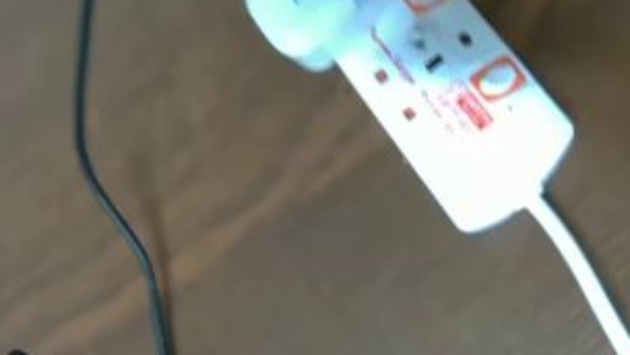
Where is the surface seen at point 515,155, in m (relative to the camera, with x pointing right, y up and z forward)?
(0.085, 0.009, 0.279)

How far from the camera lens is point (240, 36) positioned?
1.198 feet

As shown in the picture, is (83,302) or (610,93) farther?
(83,302)

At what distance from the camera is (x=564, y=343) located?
0.283 metres

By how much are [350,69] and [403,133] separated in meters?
0.041

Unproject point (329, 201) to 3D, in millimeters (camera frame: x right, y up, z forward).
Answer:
(8, -12, 332)

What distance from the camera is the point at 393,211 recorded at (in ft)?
1.048

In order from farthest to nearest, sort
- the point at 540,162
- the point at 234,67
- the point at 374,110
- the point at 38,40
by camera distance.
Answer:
1. the point at 38,40
2. the point at 234,67
3. the point at 374,110
4. the point at 540,162

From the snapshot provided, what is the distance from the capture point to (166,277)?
14.13 inches

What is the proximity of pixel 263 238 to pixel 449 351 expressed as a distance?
4.22 inches

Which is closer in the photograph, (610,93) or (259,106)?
(610,93)

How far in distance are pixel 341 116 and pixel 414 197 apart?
0.056 meters

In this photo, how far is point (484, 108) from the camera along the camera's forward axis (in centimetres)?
28.5

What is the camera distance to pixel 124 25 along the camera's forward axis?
1.292ft

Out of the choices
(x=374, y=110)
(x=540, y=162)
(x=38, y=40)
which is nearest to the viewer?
(x=540, y=162)

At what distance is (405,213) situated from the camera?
0.317 m

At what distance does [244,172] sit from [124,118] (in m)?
0.083

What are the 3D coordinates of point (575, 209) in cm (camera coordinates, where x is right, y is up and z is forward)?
(11.6, -1.4, 28.9)

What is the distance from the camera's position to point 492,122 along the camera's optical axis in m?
0.283

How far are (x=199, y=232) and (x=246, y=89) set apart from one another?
79mm

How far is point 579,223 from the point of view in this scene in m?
0.288

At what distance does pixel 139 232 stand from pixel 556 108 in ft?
0.736
